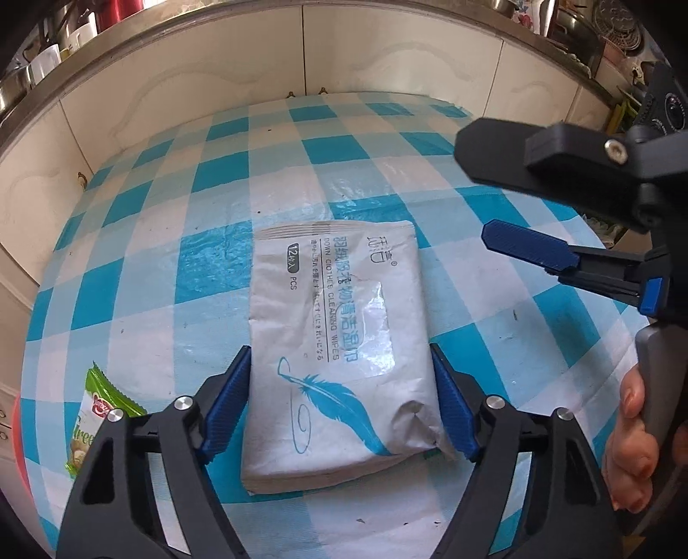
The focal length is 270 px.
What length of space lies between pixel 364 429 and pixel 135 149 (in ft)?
1.486

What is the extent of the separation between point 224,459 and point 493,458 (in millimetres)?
109

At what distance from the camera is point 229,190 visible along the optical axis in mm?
197

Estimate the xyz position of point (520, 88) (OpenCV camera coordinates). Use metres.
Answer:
(0.428, -0.458, 0.385)

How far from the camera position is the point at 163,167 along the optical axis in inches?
9.09

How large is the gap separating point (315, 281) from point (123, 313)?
135mm

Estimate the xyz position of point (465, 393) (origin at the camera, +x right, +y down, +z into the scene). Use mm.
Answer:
(43, 39, 78)

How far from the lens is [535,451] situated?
0.055 metres

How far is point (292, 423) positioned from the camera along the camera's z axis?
0.300 ft

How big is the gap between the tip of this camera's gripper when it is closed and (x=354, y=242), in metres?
0.057

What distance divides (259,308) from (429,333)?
87mm

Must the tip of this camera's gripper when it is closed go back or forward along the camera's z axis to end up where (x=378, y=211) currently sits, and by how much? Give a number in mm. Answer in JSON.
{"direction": "forward", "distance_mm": 51}

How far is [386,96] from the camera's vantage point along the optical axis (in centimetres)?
34.6

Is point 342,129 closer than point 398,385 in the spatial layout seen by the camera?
No

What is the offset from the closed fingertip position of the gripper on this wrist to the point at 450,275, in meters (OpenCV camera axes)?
(0.068, -0.038, 0.022)

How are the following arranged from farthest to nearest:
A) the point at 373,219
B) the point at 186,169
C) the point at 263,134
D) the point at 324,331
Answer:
the point at 263,134 → the point at 186,169 → the point at 373,219 → the point at 324,331

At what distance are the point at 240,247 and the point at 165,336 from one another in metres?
0.074

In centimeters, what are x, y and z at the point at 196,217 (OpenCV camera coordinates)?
(-11.1, -4.9, 17.9)

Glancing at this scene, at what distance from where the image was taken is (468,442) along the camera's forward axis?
0.062 meters

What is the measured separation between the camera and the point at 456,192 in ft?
0.659

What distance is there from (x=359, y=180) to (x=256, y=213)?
8.6cm

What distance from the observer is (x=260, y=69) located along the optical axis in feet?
0.928

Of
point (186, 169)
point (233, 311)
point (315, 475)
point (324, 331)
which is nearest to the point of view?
point (315, 475)

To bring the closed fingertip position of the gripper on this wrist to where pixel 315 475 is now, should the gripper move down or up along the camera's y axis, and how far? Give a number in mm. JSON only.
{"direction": "down", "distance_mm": 42}

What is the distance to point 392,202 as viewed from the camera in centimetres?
18.9

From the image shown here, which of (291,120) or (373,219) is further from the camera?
(291,120)

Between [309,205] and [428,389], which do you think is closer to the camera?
[428,389]
